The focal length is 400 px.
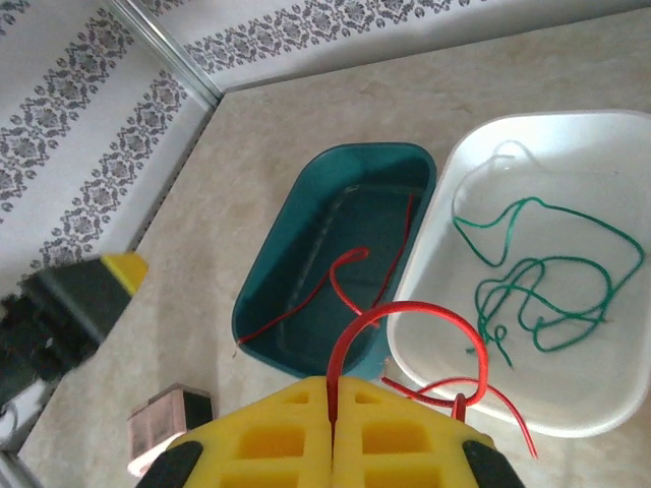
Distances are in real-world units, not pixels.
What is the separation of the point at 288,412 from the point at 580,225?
0.345 m

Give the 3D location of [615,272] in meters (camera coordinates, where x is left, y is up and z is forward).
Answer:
(-0.222, -0.019, 0.303)

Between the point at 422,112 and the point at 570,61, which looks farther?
the point at 422,112

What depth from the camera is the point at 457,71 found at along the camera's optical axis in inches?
19.73

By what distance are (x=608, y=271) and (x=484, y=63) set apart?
0.992 feet

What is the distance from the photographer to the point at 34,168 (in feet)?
2.023

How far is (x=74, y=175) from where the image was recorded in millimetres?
664

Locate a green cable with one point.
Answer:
(529,275)

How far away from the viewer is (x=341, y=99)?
23.51 inches

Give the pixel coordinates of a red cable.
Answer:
[417, 306]

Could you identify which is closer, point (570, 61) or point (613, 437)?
point (613, 437)

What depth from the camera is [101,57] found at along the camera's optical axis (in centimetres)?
67.8

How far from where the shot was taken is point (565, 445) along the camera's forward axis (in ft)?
0.892

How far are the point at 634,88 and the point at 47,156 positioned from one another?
0.777 m

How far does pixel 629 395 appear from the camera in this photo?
8.55 inches

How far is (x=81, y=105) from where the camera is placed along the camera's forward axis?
0.663 metres

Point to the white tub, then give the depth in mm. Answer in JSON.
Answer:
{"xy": [570, 407], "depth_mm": 279}

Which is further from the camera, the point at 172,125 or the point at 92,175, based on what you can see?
the point at 172,125

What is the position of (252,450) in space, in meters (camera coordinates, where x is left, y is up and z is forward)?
(0.013, -0.036, 0.071)

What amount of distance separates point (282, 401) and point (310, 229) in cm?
39.3
